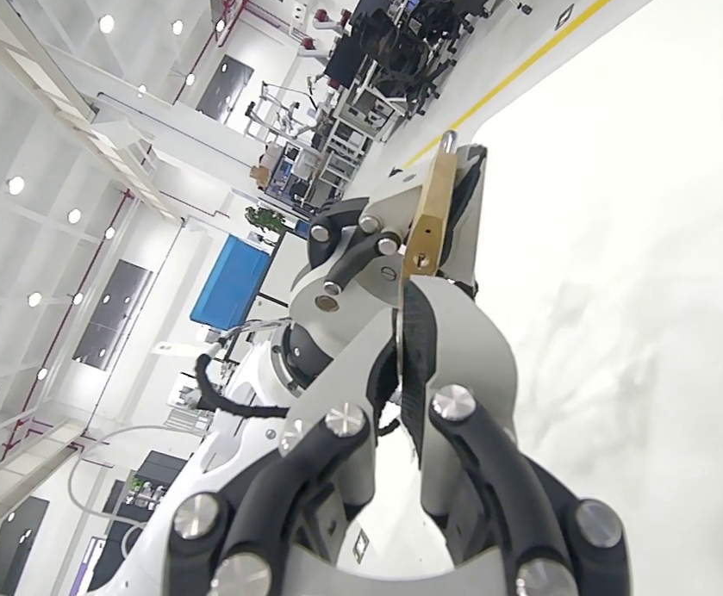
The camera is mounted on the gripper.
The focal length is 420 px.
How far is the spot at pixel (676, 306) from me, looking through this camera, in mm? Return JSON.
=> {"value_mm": 227}
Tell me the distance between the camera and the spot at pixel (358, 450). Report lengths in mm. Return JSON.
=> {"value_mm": 83}
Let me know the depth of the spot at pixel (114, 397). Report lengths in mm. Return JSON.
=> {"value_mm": 5573}
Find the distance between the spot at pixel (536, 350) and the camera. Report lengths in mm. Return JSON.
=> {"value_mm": 324}
